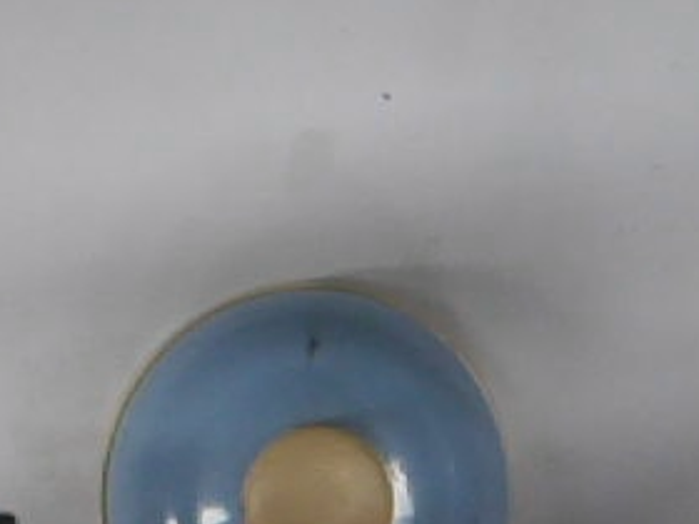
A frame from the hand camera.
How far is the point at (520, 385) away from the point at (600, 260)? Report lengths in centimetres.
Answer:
2.6 centimetres
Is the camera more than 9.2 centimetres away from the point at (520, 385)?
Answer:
Yep
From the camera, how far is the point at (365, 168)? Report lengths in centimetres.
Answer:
21.2 centimetres
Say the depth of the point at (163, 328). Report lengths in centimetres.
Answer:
20.6 centimetres
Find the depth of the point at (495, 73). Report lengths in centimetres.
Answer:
21.6 centimetres
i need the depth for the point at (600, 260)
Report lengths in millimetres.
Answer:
213 millimetres
